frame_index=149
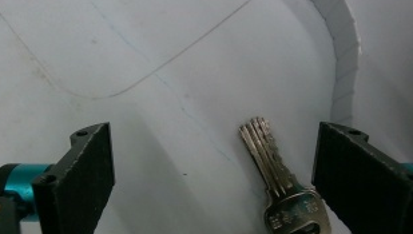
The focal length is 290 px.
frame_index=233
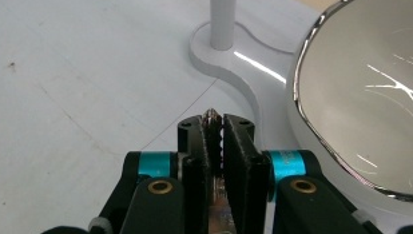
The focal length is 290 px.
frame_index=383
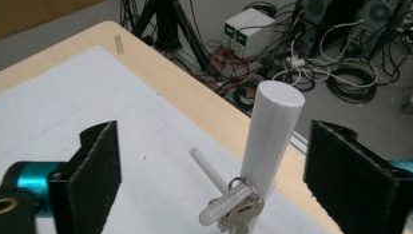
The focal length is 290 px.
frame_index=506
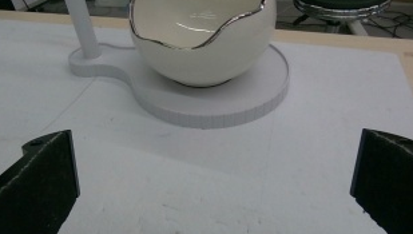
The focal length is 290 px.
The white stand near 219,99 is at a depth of 27.5 cm.
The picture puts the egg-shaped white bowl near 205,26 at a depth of 32.4 cm.
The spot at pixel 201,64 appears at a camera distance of 24.0 cm.
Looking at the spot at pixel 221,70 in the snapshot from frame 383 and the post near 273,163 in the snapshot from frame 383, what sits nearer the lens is the post near 273,163 in the snapshot from frame 383.
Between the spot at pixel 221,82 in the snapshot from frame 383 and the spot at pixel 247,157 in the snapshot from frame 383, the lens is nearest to the spot at pixel 247,157 in the snapshot from frame 383.
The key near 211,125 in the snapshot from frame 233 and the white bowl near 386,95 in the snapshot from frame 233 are 16.5 cm apart.
